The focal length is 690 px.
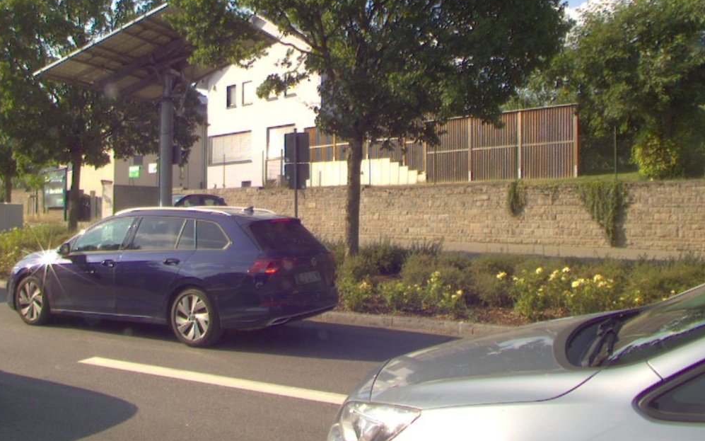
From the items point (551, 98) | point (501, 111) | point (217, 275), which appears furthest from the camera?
point (551, 98)

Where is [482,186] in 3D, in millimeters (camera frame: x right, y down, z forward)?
(4498, -1153, 25185)

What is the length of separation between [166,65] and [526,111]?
15.5 meters

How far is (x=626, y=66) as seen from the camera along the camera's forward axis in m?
21.1

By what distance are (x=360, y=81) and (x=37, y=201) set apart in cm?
4010

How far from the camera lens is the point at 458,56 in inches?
393

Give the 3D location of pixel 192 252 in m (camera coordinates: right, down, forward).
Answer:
(-1.74, 0.33, 7.41)

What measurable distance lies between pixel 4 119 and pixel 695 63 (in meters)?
18.0

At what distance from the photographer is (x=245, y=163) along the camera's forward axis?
1620 inches

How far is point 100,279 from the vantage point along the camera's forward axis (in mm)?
7844

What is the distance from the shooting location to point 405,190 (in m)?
27.4

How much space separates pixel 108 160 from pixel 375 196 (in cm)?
1212

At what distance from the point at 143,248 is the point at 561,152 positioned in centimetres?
2035

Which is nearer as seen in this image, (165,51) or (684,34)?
(165,51)

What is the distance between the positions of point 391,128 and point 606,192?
11.6 m

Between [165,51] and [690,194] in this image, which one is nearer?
[165,51]

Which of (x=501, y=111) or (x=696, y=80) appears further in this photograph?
(x=696, y=80)

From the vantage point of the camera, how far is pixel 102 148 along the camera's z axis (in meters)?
17.3

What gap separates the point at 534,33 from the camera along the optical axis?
956 cm

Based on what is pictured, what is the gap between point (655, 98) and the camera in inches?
866

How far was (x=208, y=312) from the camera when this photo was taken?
7.16m

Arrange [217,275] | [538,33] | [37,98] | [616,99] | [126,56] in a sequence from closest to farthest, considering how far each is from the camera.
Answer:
[217,275] < [538,33] < [126,56] < [37,98] < [616,99]

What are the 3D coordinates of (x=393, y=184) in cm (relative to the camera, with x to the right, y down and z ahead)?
(172, -154, 3095)
